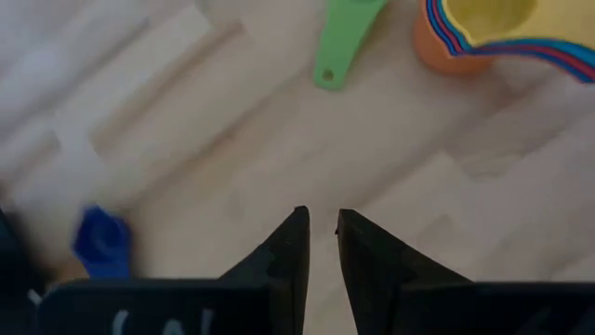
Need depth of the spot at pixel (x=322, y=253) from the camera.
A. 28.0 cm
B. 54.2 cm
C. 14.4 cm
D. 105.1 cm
A.
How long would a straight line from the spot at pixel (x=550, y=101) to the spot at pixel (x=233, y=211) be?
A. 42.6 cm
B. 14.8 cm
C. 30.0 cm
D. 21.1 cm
C.
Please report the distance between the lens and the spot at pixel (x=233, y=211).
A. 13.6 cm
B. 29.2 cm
B.
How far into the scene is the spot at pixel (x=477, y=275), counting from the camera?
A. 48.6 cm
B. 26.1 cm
B.
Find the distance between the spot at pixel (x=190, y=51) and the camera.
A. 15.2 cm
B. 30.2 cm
B.
